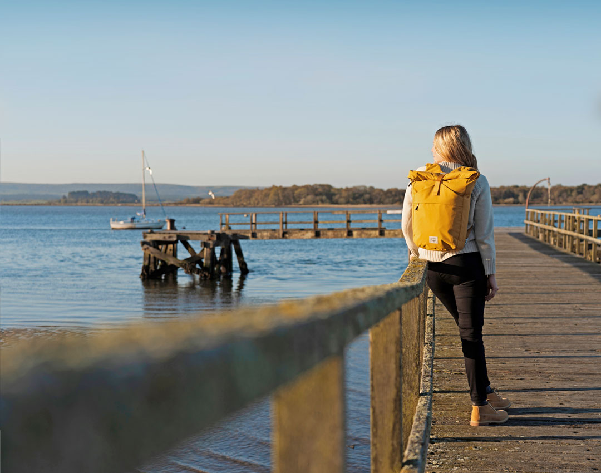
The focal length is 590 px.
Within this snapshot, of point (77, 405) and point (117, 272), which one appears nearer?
point (77, 405)

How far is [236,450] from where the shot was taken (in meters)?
6.73

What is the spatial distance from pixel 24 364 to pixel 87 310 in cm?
1892

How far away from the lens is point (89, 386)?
0.44 metres

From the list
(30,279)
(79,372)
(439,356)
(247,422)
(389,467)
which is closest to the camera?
(79,372)

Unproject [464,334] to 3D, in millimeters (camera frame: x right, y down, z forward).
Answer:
(989, 587, 3539)

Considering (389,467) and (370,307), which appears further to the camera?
(389,467)

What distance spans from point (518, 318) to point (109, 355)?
7319 millimetres

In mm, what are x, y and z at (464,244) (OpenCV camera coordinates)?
(959, 47, 3432)

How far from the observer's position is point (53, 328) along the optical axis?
14.3 meters

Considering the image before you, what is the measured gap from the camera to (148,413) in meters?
0.51

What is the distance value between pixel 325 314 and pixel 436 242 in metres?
2.59

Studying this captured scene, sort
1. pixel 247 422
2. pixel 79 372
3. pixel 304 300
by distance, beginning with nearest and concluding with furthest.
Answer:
pixel 79 372, pixel 304 300, pixel 247 422

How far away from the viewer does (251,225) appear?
31.0m

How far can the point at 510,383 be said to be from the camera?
4496 mm

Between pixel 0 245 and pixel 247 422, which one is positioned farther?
pixel 0 245

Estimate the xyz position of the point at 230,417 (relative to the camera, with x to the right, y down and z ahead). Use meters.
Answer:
(-0.08, 0.20, 0.65)

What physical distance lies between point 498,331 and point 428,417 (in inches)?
144

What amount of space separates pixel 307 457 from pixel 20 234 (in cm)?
8557

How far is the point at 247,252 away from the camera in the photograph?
47000mm

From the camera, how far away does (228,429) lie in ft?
24.3

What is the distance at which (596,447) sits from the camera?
3318mm

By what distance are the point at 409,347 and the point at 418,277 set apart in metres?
0.44
